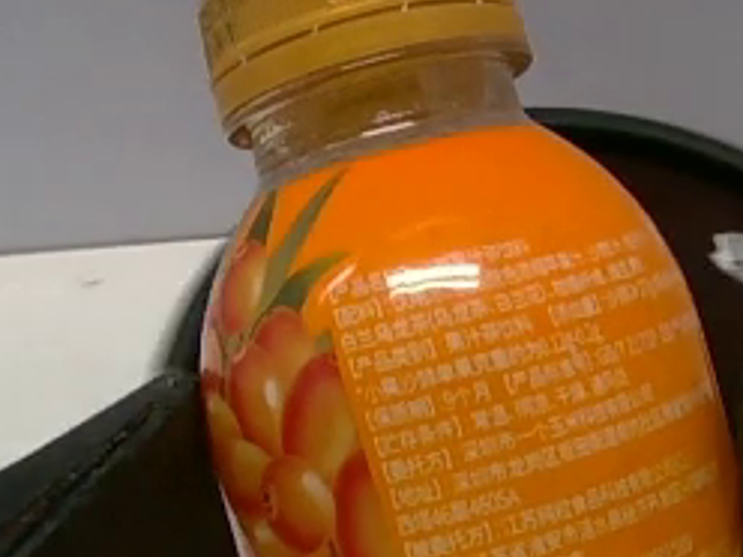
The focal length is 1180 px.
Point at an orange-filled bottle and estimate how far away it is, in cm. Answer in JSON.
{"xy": [474, 465], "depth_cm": 11.4}
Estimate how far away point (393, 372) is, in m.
0.116
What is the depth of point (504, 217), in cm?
12.3
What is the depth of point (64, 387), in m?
0.537
